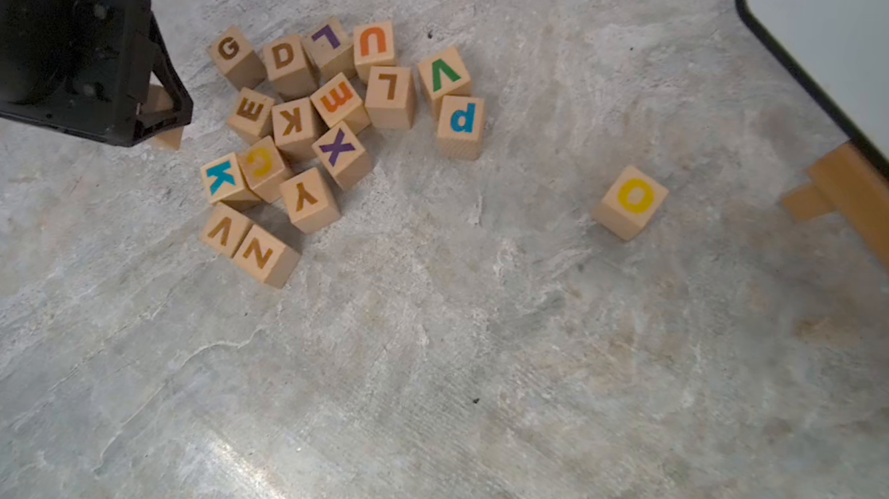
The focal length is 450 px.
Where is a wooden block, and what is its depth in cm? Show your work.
Location: (626, 210)
Opposite edges: (609, 189), (650, 217)
Apparent size = √((650 − 609)² + (217 − 189)²) = 50 px
True size ≈ 2.9 cm
Distance from the camera = focal length × true size / apparent size = 450 × 2.9 / 50 = 26.1 cm
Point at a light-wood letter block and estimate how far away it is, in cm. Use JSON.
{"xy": [342, 154], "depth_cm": 31.5}
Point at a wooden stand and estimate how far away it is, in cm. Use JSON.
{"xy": [847, 187], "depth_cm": 23.6}
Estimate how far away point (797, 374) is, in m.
0.274
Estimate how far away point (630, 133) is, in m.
0.314
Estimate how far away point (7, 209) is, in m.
0.393
